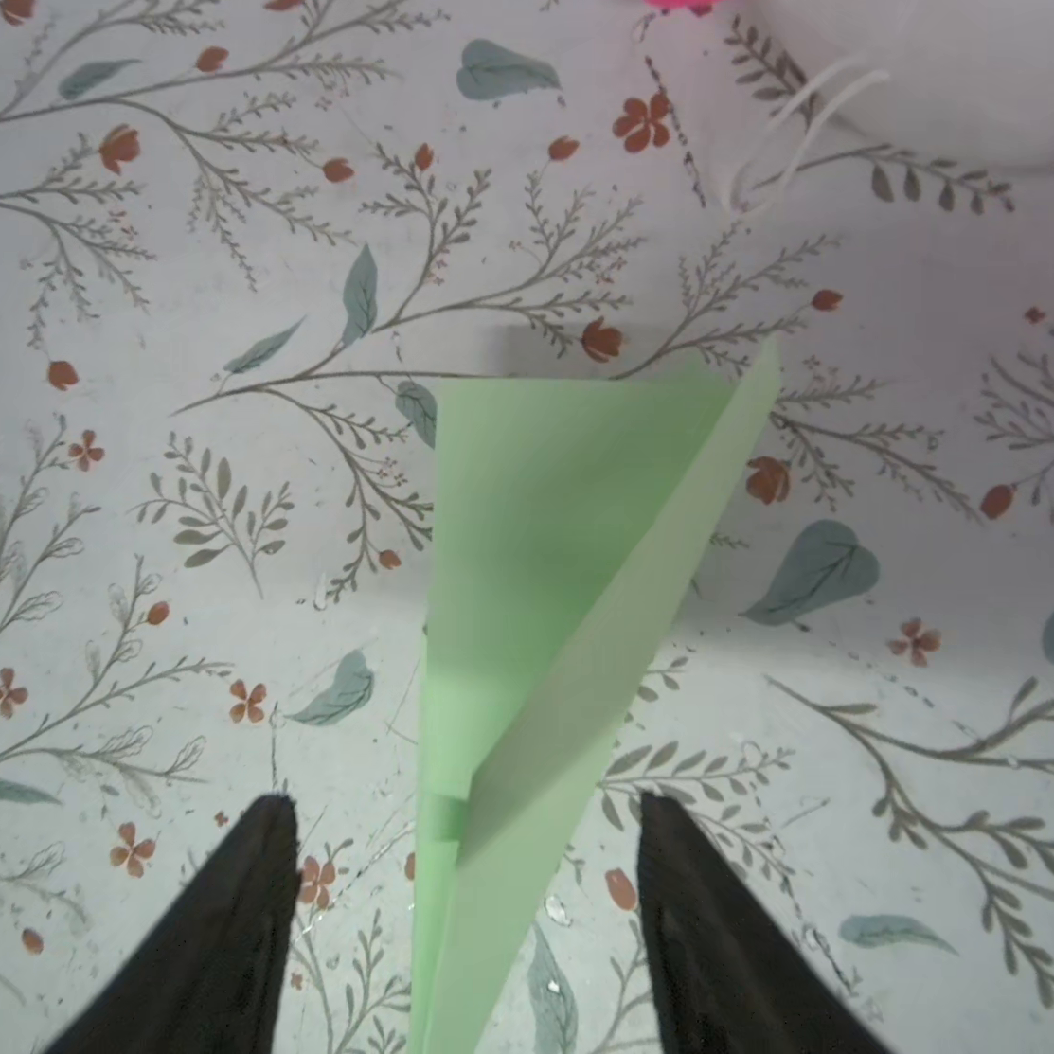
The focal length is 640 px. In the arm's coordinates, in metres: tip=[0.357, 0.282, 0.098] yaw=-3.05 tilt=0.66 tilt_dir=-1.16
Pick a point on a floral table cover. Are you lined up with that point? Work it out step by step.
Floral table cover: pixel (97, 211)
Going straight down, the gripper lands at: (530, 717)
Error right in the picture ~ -0.142 m
Error up in the picture ~ 0.149 m
Picture right, in the arm's axes = (cos(yaw), sin(yaw)) = (cos(-3.05), sin(-3.05)) = (-0.996, -0.091)
Picture up, in the arm's axes = (-sin(yaw), cos(yaw)) = (0.091, -0.996)
Move = error right * picture right + error up * picture up = -0.142 * (-0.996, -0.091) + 0.149 * (0.091, -0.996) = (0.155, -0.135) m
New position = tip + move = (0.357, 0.282) + (0.155, -0.135) = (0.512, 0.147) m
Distance to move = sqrt(0.155**2 + (-0.135)**2) = 0.206 m
Lined up (within 0.02 m)? 0.206 >= 0.02, so no
